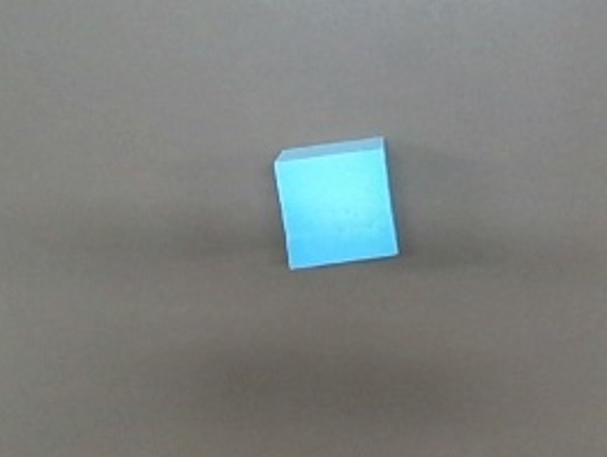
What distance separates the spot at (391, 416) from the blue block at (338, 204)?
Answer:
165 millimeters
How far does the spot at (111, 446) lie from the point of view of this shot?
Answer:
591 millimeters
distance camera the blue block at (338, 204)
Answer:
487 millimeters
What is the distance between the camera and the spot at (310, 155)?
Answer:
508 millimeters
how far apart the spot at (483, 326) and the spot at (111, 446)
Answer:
253 millimeters
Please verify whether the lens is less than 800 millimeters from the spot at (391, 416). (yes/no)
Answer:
yes
